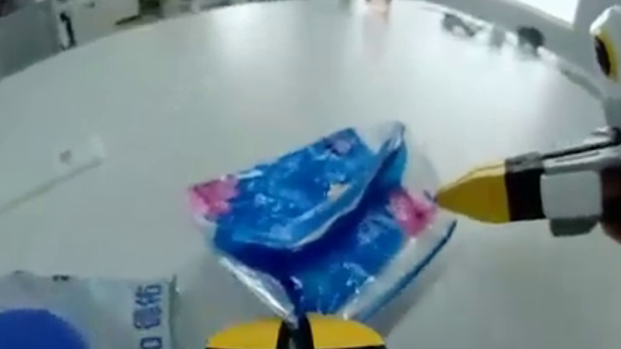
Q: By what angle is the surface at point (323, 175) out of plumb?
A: 86°
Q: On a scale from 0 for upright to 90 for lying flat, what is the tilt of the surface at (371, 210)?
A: 52°
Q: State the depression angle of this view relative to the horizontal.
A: 40°
